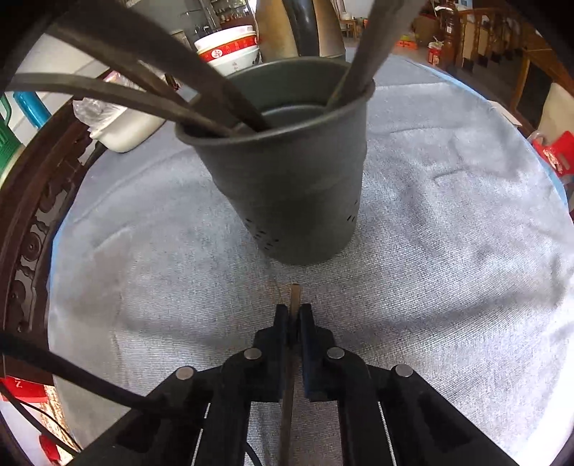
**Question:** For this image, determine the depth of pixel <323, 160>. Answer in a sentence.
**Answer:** Its depth is about 0.062 m.

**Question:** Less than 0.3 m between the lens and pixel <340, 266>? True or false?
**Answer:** True

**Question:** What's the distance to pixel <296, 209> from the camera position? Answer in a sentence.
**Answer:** The depth is 0.083 m.

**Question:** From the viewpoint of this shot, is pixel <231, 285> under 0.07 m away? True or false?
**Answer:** False

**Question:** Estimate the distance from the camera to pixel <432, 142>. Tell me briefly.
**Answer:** 0.165 m.

